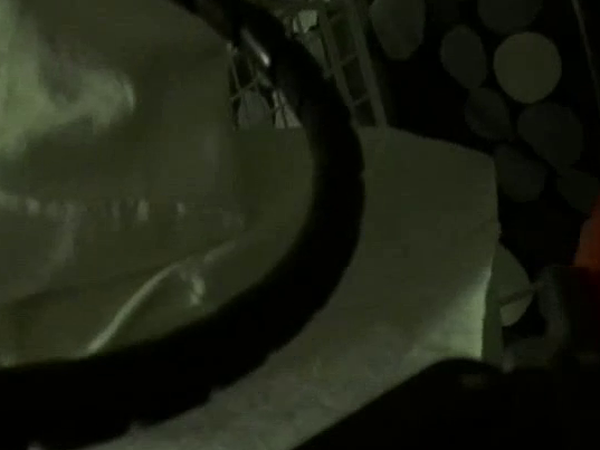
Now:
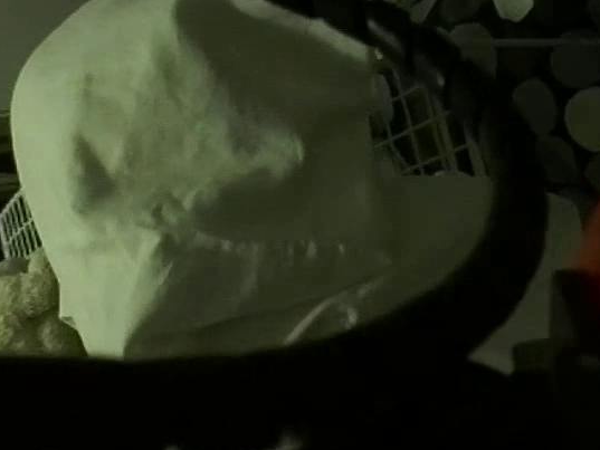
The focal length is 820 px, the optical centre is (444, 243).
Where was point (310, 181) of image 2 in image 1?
[145, 131]
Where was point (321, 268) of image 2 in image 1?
[156, 230]
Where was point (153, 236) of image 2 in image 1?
out of view
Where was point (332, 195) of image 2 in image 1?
[174, 147]
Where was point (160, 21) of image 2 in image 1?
out of view
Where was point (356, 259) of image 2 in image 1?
[202, 219]
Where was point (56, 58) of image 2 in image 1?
out of view
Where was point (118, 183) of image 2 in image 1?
out of view
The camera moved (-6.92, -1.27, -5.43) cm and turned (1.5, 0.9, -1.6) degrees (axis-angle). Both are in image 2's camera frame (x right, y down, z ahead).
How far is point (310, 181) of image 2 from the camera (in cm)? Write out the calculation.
Same point in image 1: (145, 131)
Lens distortion: small
With the camera's turn undone = (145, 131) rotated by (-1.5, -0.9, 1.6) degrees = (134, 144)
Disparity in x = 134 - 310 = -176 px
Pixels from centre = 134 - 444 = -310 px
Depth = (focal length × move right - pixels from centre × move ahead) / disparity = (820 × (-6.92) - (-310) × (-5.43)) / (-176) = (-5674.4 - 1683.3) / (-176) = -7357.7 / (-176) = 41.8 cm
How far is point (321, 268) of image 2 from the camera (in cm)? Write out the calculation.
Same point in image 1: (156, 230)
Lens distortion: small
With the camera's turn undone = (156, 230) rotated by (-1.5, -0.9, 1.6) degrees = (142, 243)
Disparity in x = 142 - 321 = -179 px
Pixels from centre = 142 - 444 = -302 px
Depth = (focal length × move right - pixels from centre × move ahead) / disparity = (820 × (-6.92) - (-302) × (-5.43)) / (-179) = (-5674.4 - 1639.86) / (-179) = -7314.26 / (-179) = 40.9 cm
